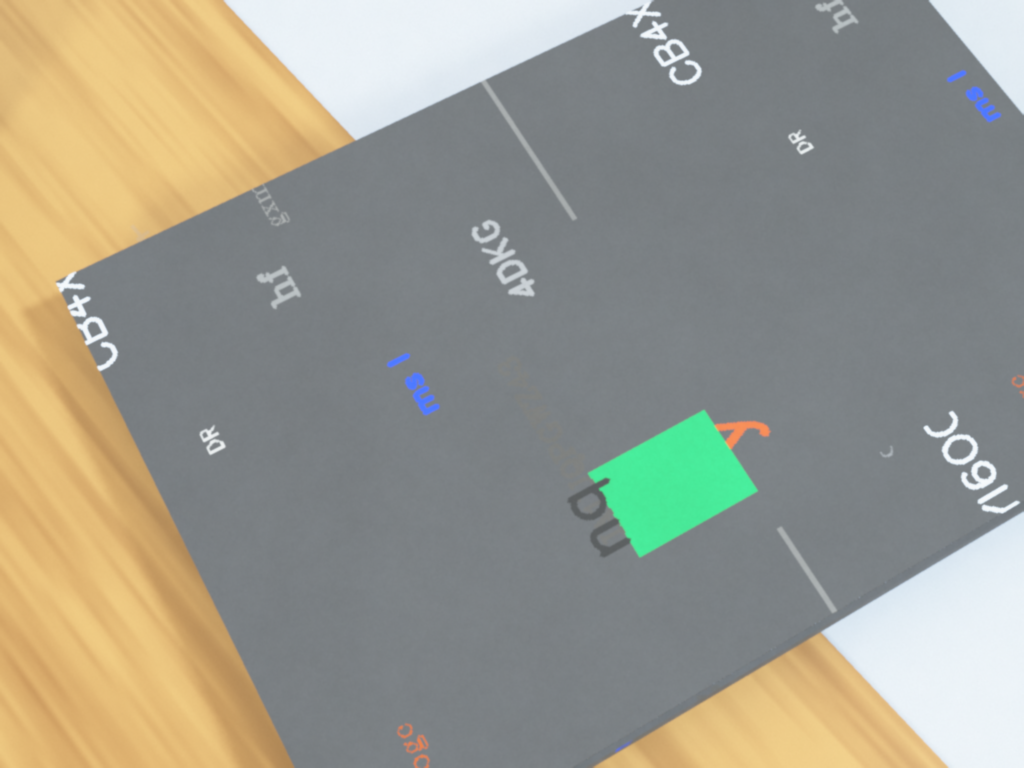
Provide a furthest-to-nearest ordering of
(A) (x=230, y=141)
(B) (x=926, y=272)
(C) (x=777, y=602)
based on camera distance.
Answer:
(A) (x=230, y=141), (B) (x=926, y=272), (C) (x=777, y=602)

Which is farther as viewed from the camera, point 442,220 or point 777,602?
point 442,220

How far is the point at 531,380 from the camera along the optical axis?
0.237 meters

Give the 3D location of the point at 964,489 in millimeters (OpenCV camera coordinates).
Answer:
(77, 18, 230)

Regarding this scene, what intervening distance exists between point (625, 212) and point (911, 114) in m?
0.059

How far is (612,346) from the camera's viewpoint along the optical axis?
239 mm

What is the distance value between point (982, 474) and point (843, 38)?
0.091m

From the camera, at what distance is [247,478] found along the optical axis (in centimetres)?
22.9

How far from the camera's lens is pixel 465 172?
252 millimetres

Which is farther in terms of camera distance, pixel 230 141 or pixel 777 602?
pixel 230 141

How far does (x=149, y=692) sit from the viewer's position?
226mm

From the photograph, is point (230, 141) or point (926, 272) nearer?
point (926, 272)

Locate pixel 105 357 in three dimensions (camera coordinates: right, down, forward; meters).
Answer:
(-0.071, -0.005, 0.237)

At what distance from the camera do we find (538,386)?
236 mm

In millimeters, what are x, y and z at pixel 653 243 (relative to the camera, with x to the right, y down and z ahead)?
(26, -26, 247)

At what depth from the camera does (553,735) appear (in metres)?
0.214

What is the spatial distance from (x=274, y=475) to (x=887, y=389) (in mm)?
107

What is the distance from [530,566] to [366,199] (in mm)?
76

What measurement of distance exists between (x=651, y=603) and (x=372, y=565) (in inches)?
1.83

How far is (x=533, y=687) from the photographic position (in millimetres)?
217

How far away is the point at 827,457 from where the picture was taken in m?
0.232

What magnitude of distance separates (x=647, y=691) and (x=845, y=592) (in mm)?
37

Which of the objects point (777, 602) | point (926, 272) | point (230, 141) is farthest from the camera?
point (230, 141)
